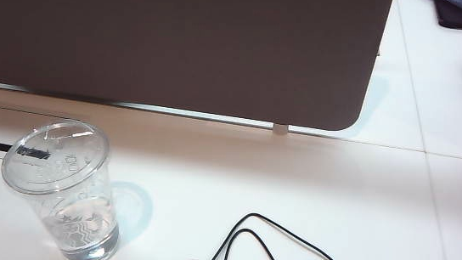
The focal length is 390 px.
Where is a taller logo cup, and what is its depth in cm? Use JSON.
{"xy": [66, 189], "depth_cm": 33.2}
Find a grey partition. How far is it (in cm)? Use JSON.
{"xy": [182, 19], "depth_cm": 47.4}
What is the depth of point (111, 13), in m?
0.50
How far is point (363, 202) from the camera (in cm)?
48.1
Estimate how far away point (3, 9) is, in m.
0.55
